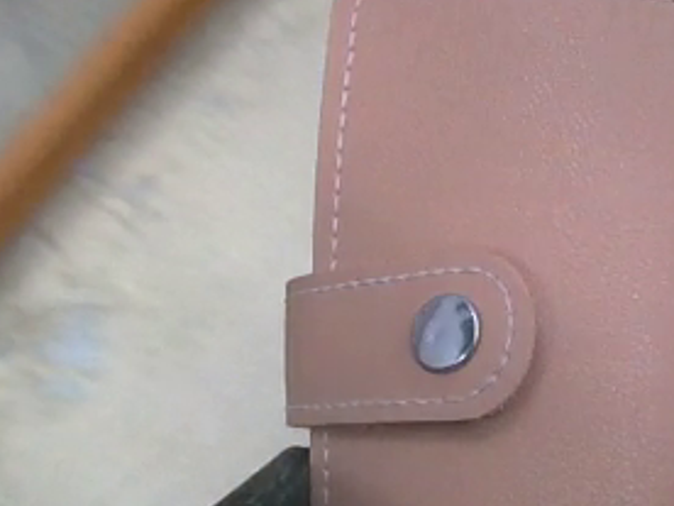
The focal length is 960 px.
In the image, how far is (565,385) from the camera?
116 mm

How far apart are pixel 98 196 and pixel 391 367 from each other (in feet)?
0.757

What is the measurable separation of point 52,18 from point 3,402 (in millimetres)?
133

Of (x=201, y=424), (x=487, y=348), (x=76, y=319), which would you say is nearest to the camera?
(x=487, y=348)

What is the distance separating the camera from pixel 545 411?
0.116m

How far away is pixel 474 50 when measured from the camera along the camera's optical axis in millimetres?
132

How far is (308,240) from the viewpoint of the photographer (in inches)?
12.17

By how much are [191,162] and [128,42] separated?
0.132ft

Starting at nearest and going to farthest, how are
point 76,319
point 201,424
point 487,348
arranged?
point 487,348 → point 201,424 → point 76,319

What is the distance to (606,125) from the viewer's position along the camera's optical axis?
123mm

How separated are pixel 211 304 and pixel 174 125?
64mm

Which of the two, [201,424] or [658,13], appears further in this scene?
[201,424]

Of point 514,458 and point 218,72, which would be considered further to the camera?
point 218,72

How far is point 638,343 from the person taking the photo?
0.116 meters

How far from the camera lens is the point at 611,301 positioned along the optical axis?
11.7 cm

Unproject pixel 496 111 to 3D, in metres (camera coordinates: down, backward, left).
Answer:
(-0.019, -0.128, -0.021)

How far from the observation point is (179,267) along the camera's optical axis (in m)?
0.320

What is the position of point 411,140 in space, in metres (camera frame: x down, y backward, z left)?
(-0.015, -0.133, -0.010)

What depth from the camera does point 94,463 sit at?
0.309m

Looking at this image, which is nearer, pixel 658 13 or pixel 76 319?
pixel 658 13

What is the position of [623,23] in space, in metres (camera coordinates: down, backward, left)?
(-0.030, -0.126, -0.038)

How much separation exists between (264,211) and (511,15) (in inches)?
7.56

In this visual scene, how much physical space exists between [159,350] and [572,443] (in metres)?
0.215
